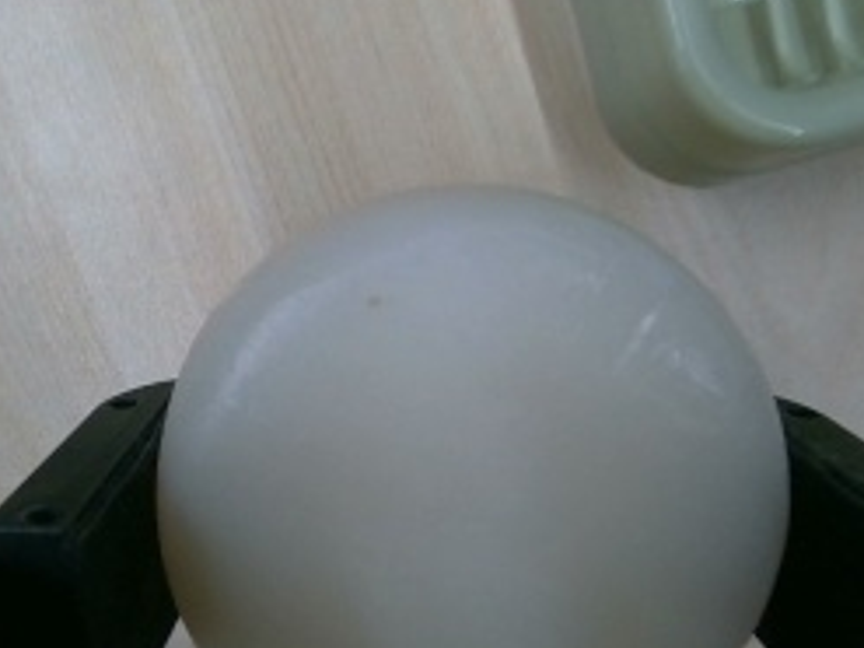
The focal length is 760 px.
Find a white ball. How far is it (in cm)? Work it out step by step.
Position in the image: (473, 467)
Edges: (162, 490), (785, 490)
Size in the image = 785 - 162 = 623 px
Actual size ≈ 6.1 cm
Depth = focal length * actual size / size in the image = 760 * 6.1 / 623 = 7.4 cm
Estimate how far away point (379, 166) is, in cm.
14.3
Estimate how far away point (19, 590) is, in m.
0.066
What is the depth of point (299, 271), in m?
0.071
